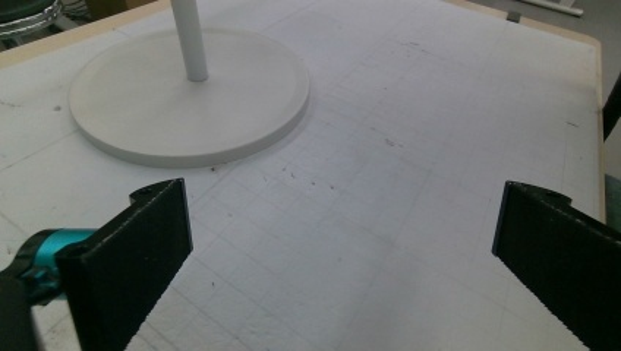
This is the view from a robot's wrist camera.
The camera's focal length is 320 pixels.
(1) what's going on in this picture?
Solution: a black gripper is open above a scuffed white tabletop with faint lines on it, and a round white base with a pole stands toward the back left.
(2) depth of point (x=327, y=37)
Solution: 40.1 cm
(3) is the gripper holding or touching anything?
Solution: no, there's nothing between its open jaws.
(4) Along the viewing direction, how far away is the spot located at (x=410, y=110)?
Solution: 31.1 cm
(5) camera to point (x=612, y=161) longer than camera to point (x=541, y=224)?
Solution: Yes
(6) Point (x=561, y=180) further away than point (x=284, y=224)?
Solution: Yes
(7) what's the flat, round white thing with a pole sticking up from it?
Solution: the base of a stand
